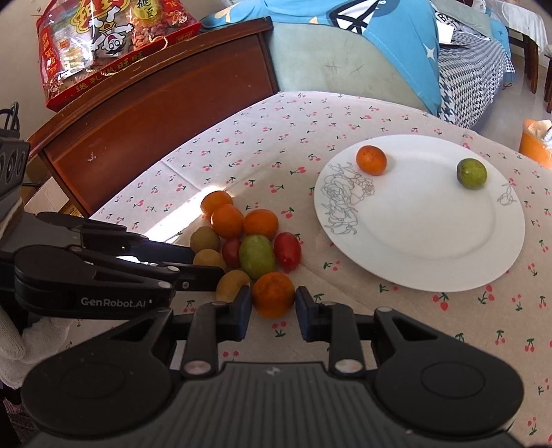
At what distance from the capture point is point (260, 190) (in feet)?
0.895

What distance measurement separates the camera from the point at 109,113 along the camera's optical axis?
0.306 m

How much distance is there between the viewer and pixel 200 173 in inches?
12.73

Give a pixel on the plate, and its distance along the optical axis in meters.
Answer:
[448,258], 0.157 meters

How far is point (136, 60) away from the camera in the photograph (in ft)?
1.430

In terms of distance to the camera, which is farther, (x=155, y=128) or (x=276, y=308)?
(x=155, y=128)

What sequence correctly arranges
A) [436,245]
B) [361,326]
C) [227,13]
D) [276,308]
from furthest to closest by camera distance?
[227,13], [436,245], [276,308], [361,326]

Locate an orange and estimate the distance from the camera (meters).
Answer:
(273, 294), 0.139 meters

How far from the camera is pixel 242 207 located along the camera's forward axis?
261 mm

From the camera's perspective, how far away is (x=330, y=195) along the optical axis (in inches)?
8.83

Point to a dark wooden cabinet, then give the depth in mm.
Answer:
(155, 103), 348 mm

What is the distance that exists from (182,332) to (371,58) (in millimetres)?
406

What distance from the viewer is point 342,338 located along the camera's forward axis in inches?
2.77

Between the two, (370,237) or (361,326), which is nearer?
(361,326)

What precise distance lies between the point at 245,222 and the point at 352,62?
0.319 m

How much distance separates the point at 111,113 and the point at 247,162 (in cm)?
23.6

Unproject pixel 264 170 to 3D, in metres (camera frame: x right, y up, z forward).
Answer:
(-0.009, 0.072, 0.292)

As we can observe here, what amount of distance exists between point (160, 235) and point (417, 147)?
30.5 cm

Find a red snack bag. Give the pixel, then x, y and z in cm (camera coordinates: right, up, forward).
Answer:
(103,41), at (-36.0, 40.8, 34.3)

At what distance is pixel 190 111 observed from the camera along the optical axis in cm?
39.5

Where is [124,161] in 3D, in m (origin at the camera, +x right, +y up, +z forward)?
(-0.242, 0.116, 0.361)
